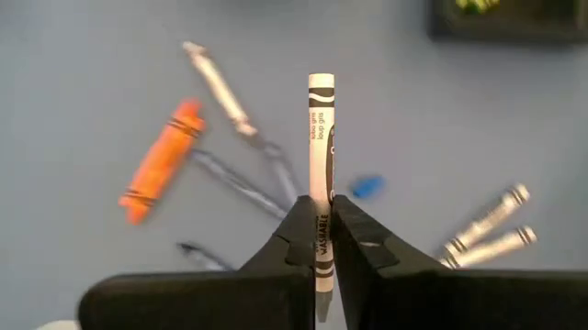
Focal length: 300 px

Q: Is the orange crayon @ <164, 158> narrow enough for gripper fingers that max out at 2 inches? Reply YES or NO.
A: YES
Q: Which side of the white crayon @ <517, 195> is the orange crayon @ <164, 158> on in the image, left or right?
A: Left
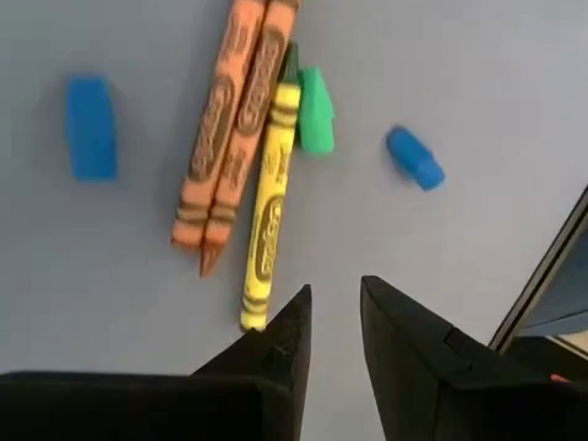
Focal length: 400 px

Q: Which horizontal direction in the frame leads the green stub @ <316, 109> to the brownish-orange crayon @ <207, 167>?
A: Left
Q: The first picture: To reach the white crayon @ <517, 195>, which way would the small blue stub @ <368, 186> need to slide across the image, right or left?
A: Right
